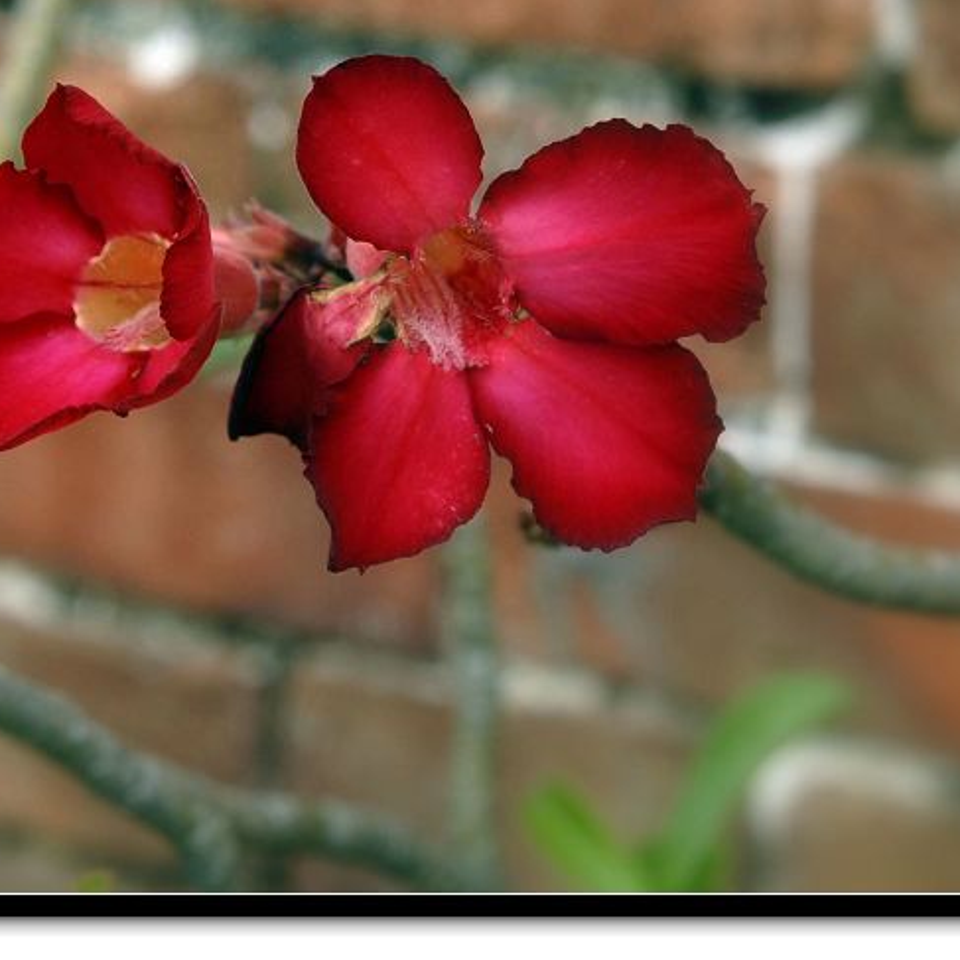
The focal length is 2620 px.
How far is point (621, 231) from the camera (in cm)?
32.1
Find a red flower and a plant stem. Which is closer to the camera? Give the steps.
Red flower: pixel (499, 318), depth ≈ 32.9 cm
Plant stem: pixel (34, 726), depth ≈ 38.7 cm
Comparison: 32.9 < 38.7
Closer: red flower
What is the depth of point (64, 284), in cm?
32.8
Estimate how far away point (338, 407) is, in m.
0.319
